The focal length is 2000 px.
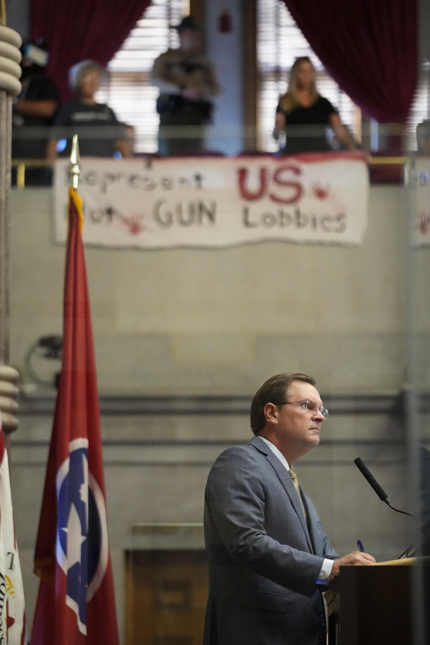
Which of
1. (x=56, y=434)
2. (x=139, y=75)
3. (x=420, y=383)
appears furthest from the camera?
(x=139, y=75)

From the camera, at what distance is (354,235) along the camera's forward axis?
30.9 ft

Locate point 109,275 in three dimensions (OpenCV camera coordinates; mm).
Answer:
(-471, -212, 8945)

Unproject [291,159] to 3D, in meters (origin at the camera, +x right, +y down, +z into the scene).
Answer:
(0.36, -0.76, 9.34)

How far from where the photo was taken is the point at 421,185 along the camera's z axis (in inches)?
168

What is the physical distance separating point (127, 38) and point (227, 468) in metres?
9.55

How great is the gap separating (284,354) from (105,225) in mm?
1006

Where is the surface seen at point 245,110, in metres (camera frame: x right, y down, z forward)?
(0.21, -1.47, 13.80)

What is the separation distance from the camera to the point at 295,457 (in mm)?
5328

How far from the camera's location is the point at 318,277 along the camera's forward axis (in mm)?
9422

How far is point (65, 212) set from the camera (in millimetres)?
8875

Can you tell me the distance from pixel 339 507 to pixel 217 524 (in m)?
2.02

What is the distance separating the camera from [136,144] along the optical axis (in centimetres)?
900

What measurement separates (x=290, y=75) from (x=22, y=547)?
166 inches

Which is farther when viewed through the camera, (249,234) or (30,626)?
(249,234)

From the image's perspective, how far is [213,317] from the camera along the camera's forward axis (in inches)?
354

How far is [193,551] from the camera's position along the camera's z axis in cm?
625

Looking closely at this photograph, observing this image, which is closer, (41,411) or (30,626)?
(30,626)

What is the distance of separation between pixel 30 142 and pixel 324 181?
1431 millimetres

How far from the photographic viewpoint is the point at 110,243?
905 cm

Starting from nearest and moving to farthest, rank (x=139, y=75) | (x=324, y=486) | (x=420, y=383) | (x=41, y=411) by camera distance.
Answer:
(x=420, y=383) → (x=324, y=486) → (x=41, y=411) → (x=139, y=75)

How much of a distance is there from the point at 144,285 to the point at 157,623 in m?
2.77

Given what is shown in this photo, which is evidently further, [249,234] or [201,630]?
[249,234]
